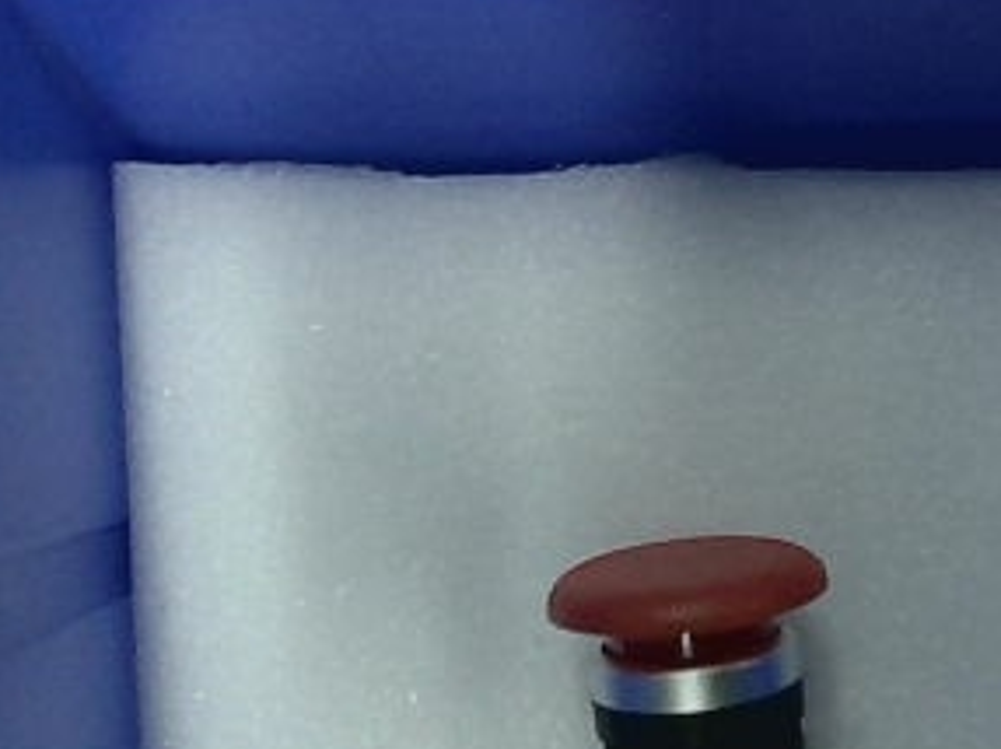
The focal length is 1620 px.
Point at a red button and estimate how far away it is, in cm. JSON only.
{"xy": [705, 600], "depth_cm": 21.0}
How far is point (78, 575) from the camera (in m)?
0.225
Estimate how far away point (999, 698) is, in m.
0.246
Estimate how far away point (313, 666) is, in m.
0.246
